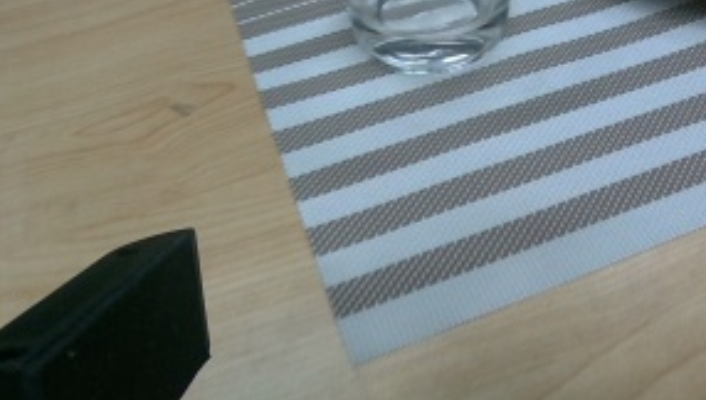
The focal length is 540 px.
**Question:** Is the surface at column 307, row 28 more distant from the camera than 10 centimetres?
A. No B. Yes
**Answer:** B

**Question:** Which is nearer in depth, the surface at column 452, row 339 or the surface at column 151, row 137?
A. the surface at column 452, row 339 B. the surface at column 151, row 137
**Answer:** A

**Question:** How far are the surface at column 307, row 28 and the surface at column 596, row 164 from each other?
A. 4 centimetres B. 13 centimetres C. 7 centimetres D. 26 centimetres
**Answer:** B

